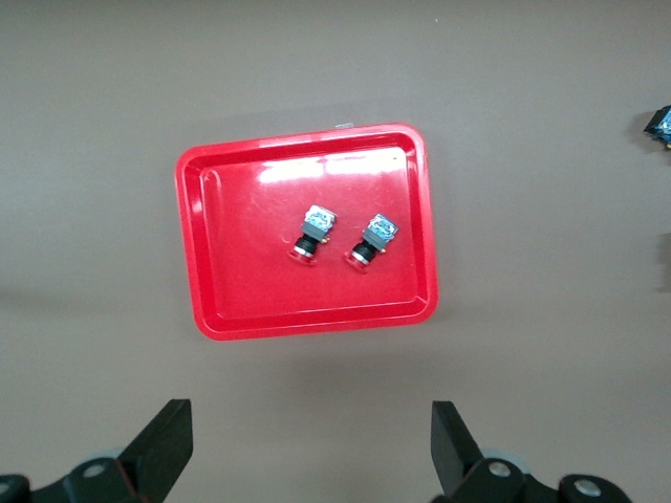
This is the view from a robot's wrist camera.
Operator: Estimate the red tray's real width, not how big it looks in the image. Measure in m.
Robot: 0.338 m
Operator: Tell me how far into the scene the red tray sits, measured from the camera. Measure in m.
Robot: 0.577 m
